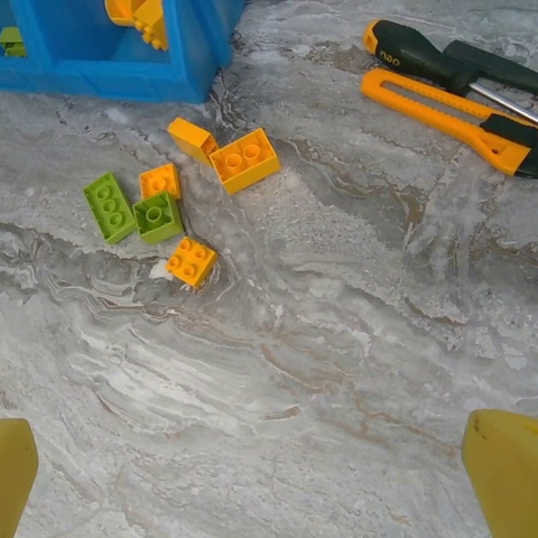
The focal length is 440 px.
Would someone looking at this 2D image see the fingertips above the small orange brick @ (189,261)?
No
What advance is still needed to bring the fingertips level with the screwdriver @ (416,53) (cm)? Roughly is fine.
30 centimetres
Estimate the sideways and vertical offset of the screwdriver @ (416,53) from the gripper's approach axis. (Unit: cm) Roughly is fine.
13 centimetres to the right, 8 centimetres up
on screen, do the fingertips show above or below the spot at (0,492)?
Above
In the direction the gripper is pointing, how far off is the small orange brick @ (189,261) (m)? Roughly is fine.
0.24 metres
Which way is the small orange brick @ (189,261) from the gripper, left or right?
Left
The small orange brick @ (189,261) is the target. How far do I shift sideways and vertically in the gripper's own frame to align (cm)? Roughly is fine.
4 centimetres to the left, 7 centimetres down
